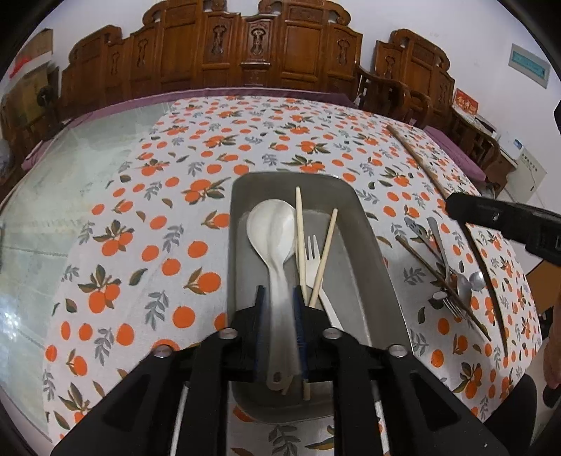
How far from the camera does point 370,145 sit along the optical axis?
0.410 metres

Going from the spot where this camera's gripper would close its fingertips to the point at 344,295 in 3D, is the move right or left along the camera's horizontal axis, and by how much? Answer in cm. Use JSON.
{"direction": "right", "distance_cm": 6.2}

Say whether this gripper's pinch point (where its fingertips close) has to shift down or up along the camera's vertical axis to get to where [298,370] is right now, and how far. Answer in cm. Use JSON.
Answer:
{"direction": "down", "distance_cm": 7.0}

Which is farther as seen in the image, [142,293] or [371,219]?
[371,219]

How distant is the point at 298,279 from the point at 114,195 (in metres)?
0.283

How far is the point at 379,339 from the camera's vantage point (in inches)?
6.32

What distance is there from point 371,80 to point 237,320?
3.839ft

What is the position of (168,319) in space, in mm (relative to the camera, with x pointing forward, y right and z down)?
(163, -99, 71)

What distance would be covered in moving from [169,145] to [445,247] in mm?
491

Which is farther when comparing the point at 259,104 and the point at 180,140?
the point at 259,104

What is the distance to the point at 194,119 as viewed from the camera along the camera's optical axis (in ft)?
1.322

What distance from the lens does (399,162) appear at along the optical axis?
15.16 inches

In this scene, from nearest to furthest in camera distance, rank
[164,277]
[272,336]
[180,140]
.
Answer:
[272,336], [164,277], [180,140]

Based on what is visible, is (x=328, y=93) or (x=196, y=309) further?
(x=328, y=93)

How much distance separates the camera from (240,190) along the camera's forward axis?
0.669ft

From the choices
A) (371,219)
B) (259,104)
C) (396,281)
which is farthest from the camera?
(259,104)

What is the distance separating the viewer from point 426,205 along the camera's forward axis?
30.7cm

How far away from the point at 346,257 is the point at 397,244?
82 millimetres

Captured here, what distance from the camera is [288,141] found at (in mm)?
363

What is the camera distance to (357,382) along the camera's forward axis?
0.053 meters

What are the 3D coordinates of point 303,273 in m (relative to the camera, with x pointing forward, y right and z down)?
(0.186, 0.020, 0.030)

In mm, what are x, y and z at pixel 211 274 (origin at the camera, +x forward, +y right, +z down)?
(196, -65, 34)

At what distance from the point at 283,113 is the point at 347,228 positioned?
37.1cm

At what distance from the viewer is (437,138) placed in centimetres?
87.6

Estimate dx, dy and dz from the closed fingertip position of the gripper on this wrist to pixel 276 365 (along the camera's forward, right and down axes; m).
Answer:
(0.019, -0.003, 0.065)

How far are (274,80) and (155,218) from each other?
1135 mm

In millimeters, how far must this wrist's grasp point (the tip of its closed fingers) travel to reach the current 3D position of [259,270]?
74
